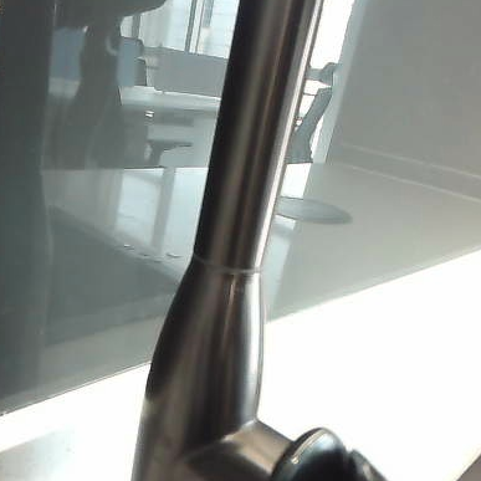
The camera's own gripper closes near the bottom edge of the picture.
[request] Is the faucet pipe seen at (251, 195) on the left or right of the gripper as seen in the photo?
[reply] Right
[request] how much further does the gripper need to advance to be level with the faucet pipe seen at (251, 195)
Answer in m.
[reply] 0.091 m
